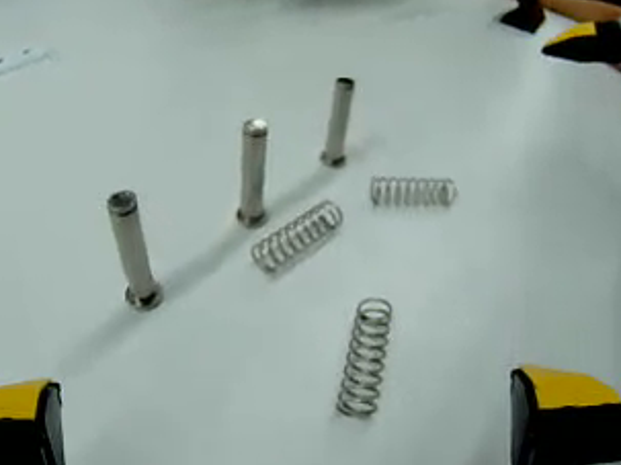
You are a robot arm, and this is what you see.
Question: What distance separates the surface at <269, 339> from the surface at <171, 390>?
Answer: 1.9 inches

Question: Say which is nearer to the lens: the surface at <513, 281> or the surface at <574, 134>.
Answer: the surface at <513, 281>

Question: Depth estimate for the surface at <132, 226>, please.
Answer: 6.1 inches

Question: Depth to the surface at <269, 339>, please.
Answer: 7.2 inches

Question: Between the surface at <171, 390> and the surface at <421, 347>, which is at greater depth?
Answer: the surface at <421, 347>

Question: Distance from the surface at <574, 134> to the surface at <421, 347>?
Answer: 12.7 inches

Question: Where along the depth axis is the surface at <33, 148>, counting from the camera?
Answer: 10.3 inches

